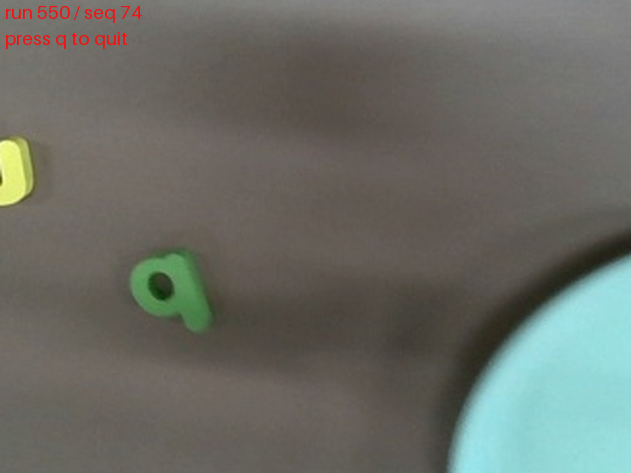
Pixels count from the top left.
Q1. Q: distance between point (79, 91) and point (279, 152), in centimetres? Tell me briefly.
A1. Somewhere around 7.4 centimeters.

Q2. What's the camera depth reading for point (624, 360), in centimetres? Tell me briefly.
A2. Somewhere near 27.9 centimeters.

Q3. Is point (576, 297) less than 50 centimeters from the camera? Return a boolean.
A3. true

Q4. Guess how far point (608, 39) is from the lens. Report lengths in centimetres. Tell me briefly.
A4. Depth: 24.8 centimeters.

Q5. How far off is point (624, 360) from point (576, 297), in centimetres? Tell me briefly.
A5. 4.3 centimeters or so.

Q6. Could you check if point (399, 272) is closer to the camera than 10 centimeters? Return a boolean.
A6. false

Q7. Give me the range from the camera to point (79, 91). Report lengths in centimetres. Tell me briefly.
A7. I'd say 26.6 centimeters.

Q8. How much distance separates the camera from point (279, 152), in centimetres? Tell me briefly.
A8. Somewhere near 26.8 centimeters.

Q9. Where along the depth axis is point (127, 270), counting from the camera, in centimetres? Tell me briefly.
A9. Point (127, 270) sits about 28.7 centimeters away.

